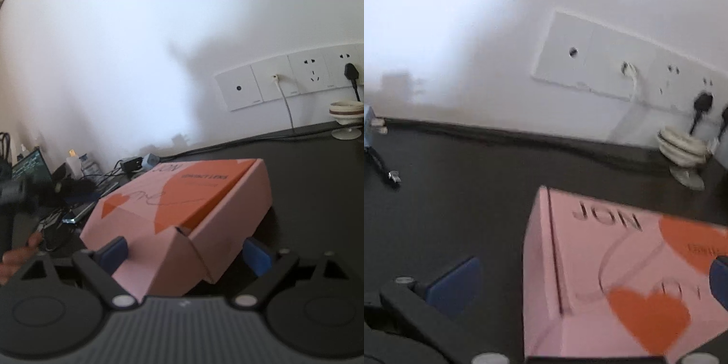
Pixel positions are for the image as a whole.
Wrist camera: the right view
How far away does the black desk @ (x=460, y=206) sit from the point where this was shot, in cm? Use a full sentence. -> In camera coordinates, the black desk @ (x=460, y=206) has a depth of 30.2 cm.
Going by depth from the camera, is the spot at pixel (x=628, y=226) the nearer one relative to the pink box @ (x=594, y=321)? -> no
Need depth of the wall sockets @ (x=643, y=69) from the camera. In cm, please. Use a full sentence. -> The estimated depth of the wall sockets @ (x=643, y=69) from the camera is 48.5 cm.
What's the camera depth reading for the small white stand @ (x=683, y=148), in cm? Use a full sentence. -> The camera is separated from the small white stand @ (x=683, y=148) by 51.6 cm.
How distant is the spot at pixel (x=452, y=22) from the wall sockets @ (x=643, y=69), in cm? Use a full sentence. -> Measured point to point, the wall sockets @ (x=643, y=69) and the spot at pixel (x=452, y=22) are 27.5 cm apart.
So how far is the black desk @ (x=460, y=206) from the small white stand @ (x=683, y=148), in cm? Use a full sentence. -> The small white stand @ (x=683, y=148) lies at a distance from the black desk @ (x=460, y=206) of about 36.2 cm.
Is distance camera to the spot at pixel (x=702, y=327) smaller than 8.6 cm? -> no
Which one is deeper in the image, the spot at pixel (x=681, y=47) or the spot at pixel (x=534, y=156)? Use a full sentence. -> Looking at the spot at pixel (x=534, y=156) and the spot at pixel (x=681, y=47), the one further back is the spot at pixel (x=681, y=47).
